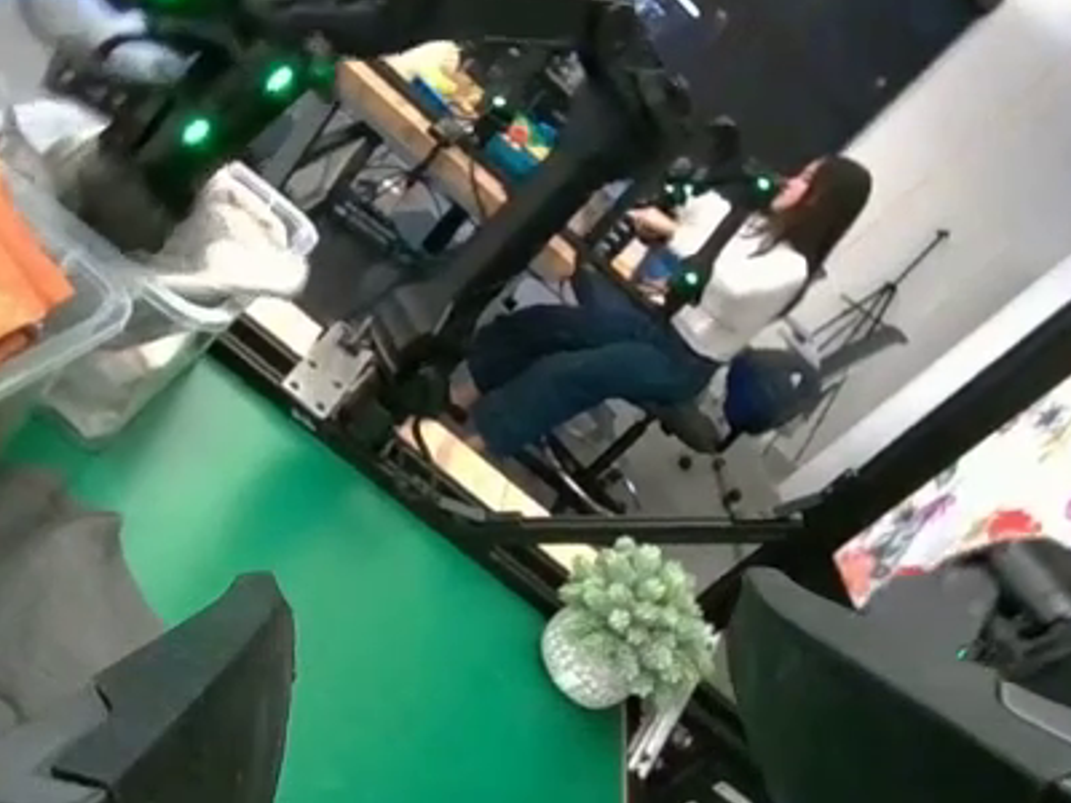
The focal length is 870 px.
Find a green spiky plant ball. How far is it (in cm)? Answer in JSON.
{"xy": [630, 608], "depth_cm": 83.2}
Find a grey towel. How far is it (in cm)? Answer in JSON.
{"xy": [12, 608], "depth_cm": 47.9}
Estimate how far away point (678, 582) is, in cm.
84.1
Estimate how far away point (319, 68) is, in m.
0.52
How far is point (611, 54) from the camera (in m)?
0.58
